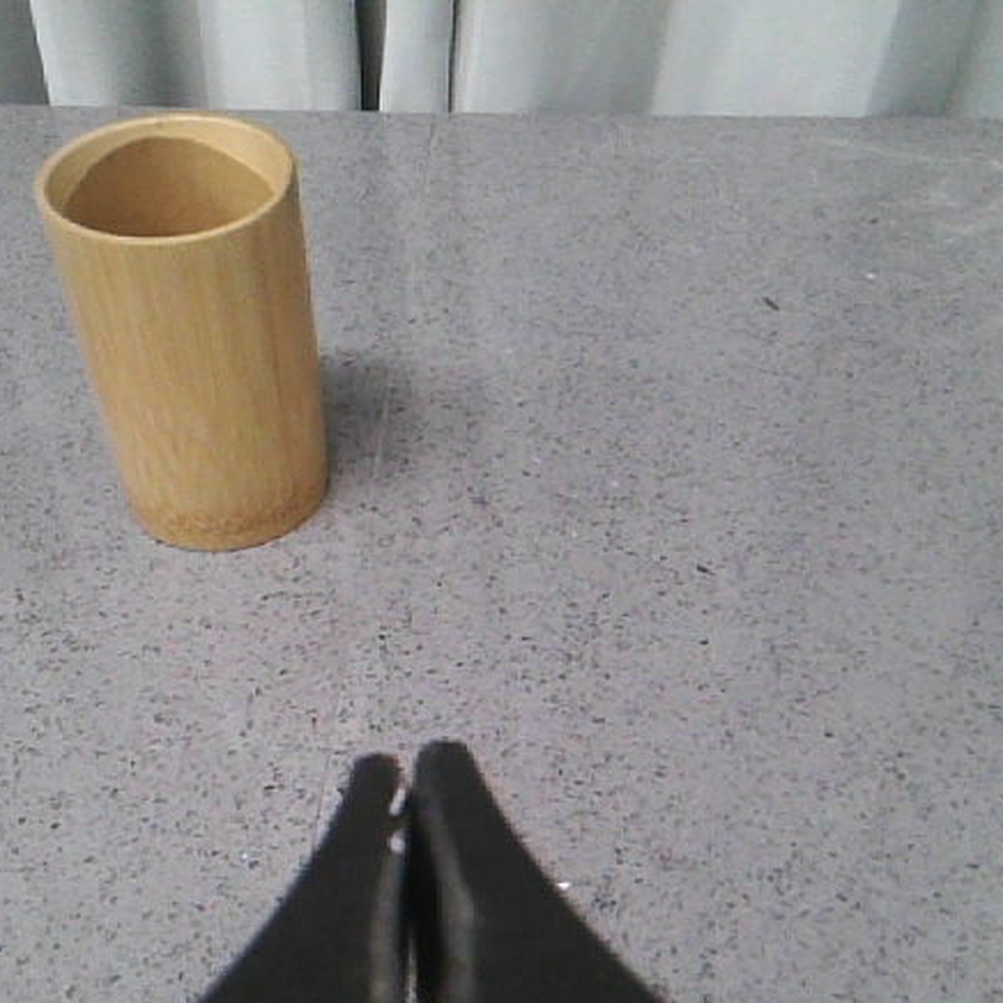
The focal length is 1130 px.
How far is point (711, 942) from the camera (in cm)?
30.5
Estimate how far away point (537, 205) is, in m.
0.585
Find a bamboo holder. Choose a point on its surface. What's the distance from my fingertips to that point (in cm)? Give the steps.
Where the fingertips would meet: pixel (433, 836), depth ≈ 11.7 cm
Bamboo holder: pixel (231, 477), depth ≈ 38.7 cm
Forward = object depth − fingertip depth = 38.7 − 11.7 = 27.0 cm
Right of the fingertips ≈ -6.2 cm
Down from the fingertips ≈ -4.8 cm
Distance = √(forward² + right² + down²) = √(27.0² + (-6.2)² + (-4.8)²) = 28.1 cm
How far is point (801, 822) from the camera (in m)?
0.330
